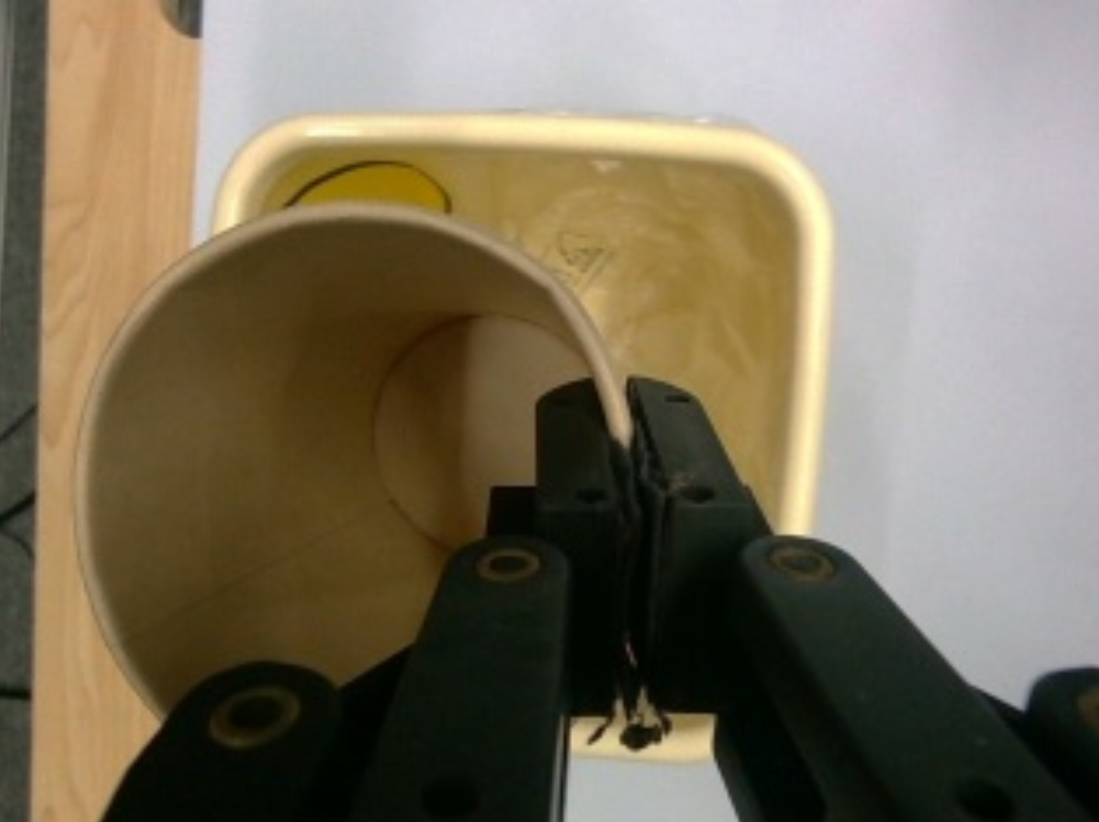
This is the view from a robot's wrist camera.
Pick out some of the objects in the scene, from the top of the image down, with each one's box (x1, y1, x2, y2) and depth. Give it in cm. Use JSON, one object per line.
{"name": "cream plastic container", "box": [214, 112, 833, 532], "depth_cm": 22.3}
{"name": "yellow object", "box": [270, 161, 452, 213], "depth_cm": 21.8}

